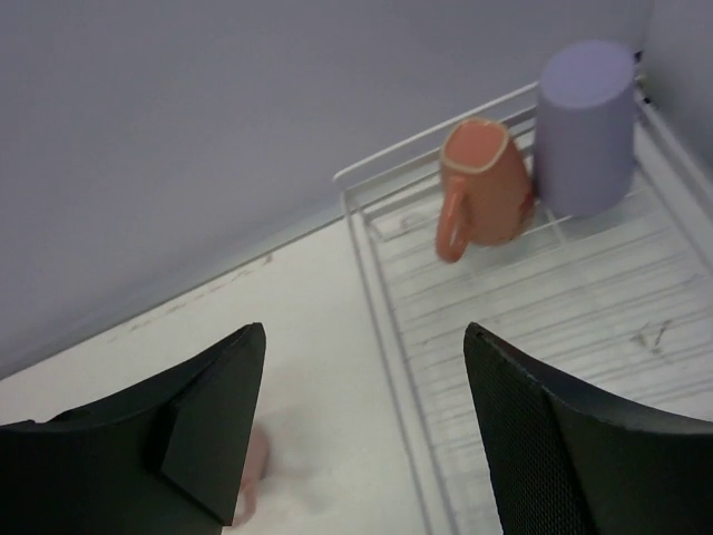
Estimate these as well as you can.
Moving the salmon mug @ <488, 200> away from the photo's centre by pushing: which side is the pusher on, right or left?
Left
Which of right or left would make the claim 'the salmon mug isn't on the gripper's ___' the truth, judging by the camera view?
Left
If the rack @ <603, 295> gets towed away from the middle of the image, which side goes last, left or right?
Left
